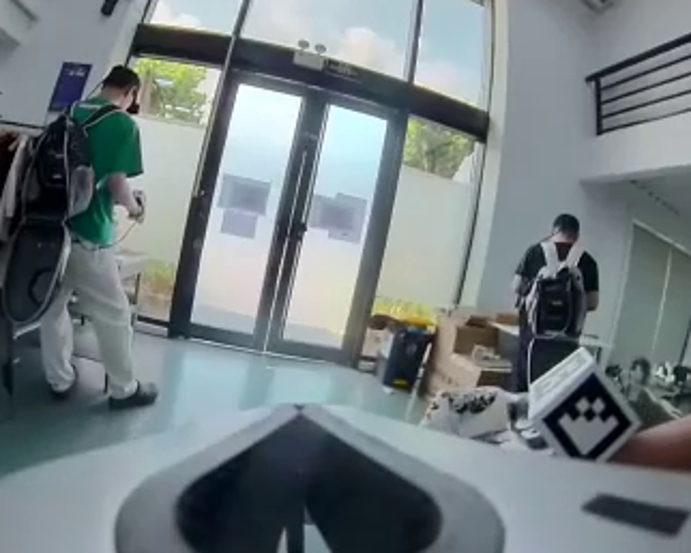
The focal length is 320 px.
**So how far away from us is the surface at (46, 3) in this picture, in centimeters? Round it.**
It's 155 centimeters away.

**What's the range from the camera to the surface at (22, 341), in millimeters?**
That's 1544 millimeters.

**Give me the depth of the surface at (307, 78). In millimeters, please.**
Roughly 2518 millimeters from the viewpoint.

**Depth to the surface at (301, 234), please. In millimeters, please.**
Close to 2726 millimeters.

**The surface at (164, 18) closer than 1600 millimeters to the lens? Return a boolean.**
false

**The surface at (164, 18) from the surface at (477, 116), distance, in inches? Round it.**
Roughly 127 inches in a straight line.

